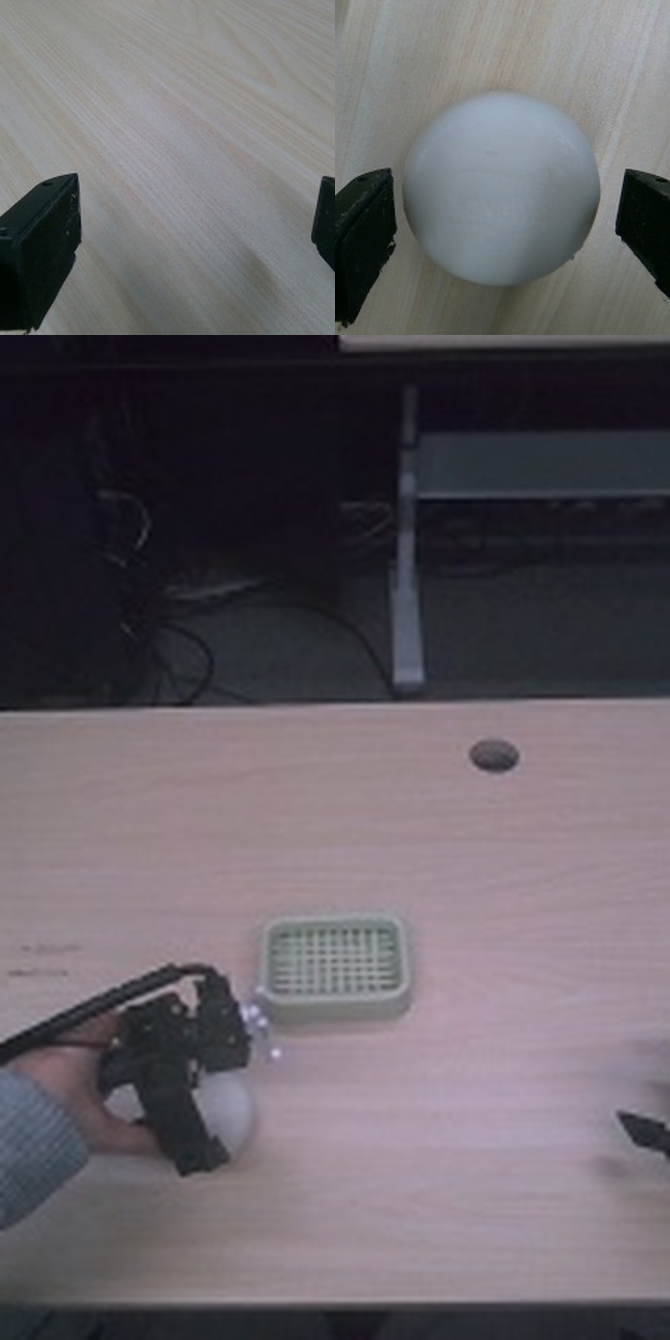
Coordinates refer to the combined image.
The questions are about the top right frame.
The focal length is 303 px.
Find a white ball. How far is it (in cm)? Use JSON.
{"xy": [501, 189], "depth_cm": 7.7}
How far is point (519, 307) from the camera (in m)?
0.139
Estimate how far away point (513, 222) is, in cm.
9.4
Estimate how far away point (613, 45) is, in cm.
11.8
